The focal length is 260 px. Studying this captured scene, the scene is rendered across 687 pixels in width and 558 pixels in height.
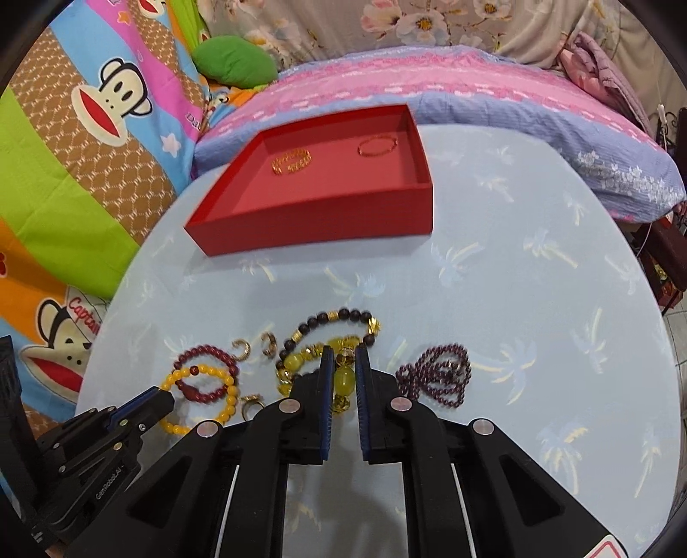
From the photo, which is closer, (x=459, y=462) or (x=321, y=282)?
(x=459, y=462)

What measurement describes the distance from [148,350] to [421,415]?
27.3 centimetres

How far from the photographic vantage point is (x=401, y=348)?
0.169 metres

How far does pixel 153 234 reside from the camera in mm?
362

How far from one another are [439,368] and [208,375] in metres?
0.174

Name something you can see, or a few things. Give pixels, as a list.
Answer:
- black bead bracelet (343, 316)
- yellow-and-gold stone bracelet (343, 379)

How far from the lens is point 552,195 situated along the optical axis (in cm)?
21.5

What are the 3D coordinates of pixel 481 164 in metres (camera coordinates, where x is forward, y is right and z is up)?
(0.265, 0.165, 0.150)

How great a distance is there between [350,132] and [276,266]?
0.264m

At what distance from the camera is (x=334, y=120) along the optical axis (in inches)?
13.66

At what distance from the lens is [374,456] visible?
65mm

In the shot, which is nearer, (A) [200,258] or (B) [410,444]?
(B) [410,444]

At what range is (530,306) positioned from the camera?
0.523 ft

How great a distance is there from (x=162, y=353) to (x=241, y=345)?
0.327 feet

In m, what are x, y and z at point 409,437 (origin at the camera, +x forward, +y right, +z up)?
(0.065, 0.018, -0.042)

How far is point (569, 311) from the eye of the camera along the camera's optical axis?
0.147 meters

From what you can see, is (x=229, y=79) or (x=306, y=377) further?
(x=229, y=79)

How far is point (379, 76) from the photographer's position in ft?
1.702
